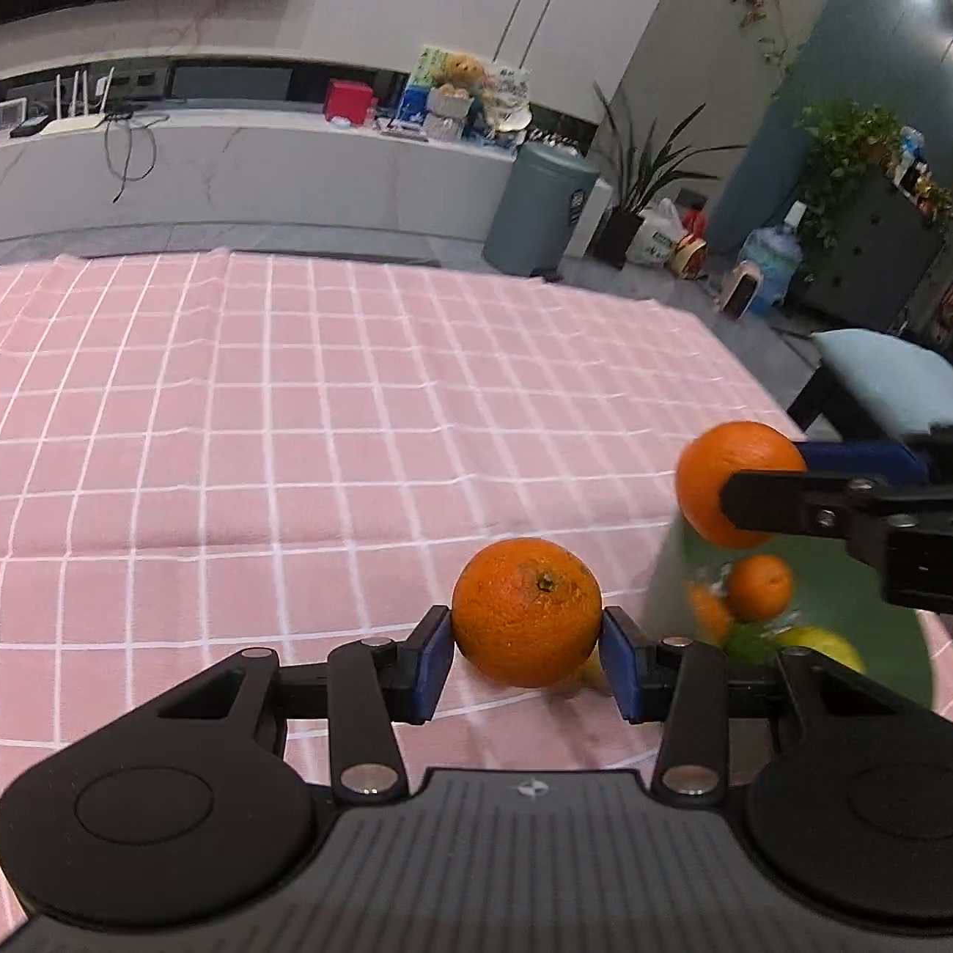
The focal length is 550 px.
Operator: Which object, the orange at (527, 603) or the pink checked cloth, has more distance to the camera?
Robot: the pink checked cloth
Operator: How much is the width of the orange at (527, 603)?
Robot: 0.039 m
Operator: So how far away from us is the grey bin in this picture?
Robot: 1.403 m
